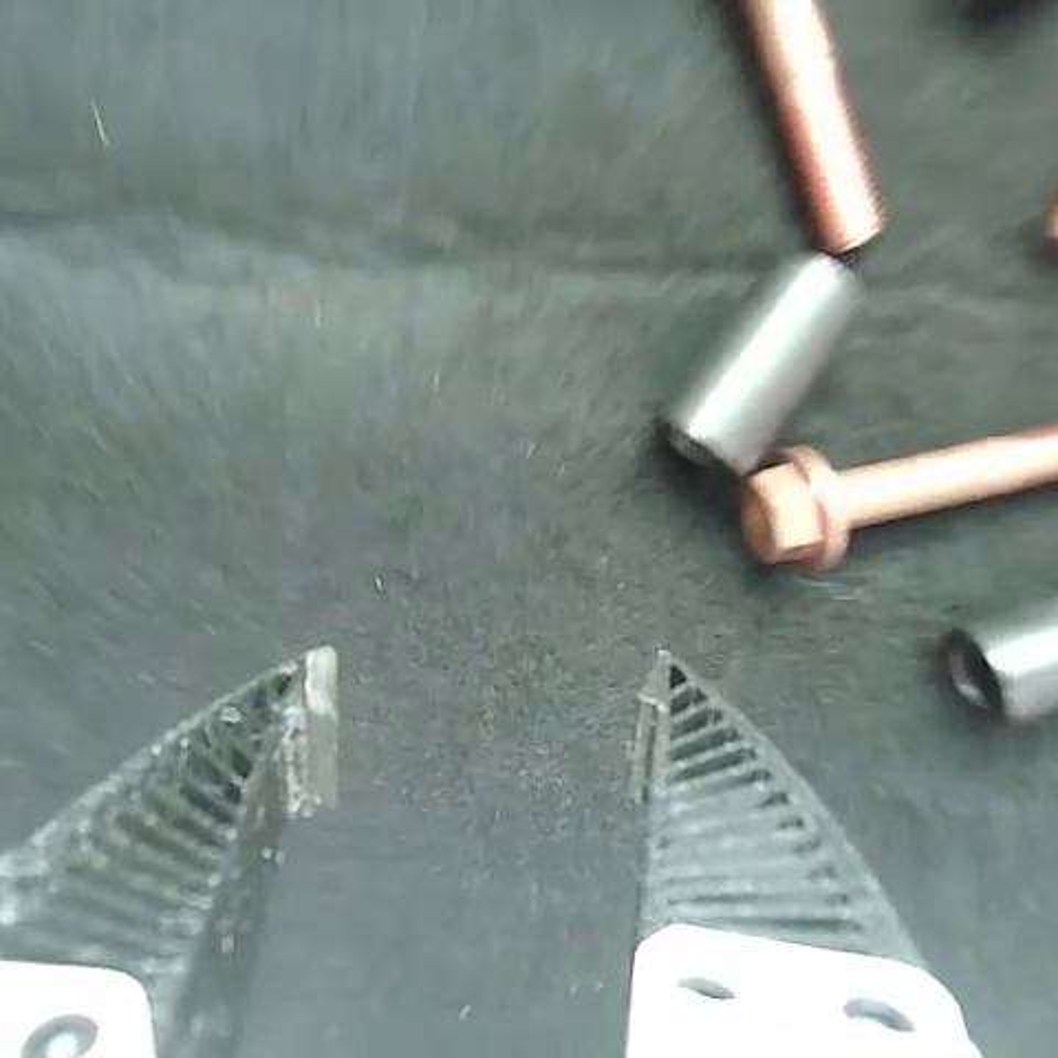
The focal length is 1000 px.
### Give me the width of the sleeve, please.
1.5 centimetres

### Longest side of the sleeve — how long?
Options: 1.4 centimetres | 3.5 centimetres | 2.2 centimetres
3.5 centimetres

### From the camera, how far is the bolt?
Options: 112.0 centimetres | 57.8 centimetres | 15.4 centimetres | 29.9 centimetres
15.4 centimetres

